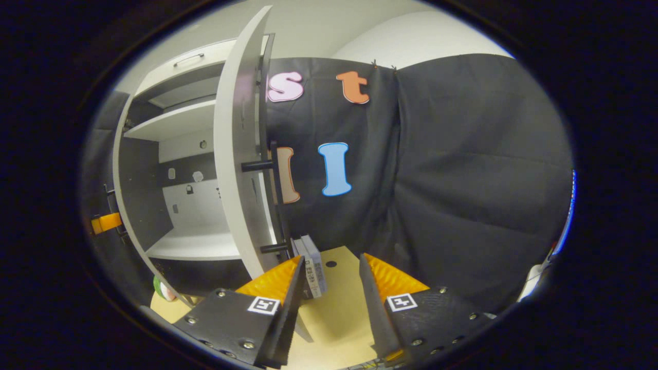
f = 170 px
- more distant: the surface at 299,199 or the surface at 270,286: The surface at 299,199
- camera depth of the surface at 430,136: 40 cm
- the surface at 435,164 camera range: 39 cm
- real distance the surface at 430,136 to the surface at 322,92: 36 cm
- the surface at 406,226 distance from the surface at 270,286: 52 cm
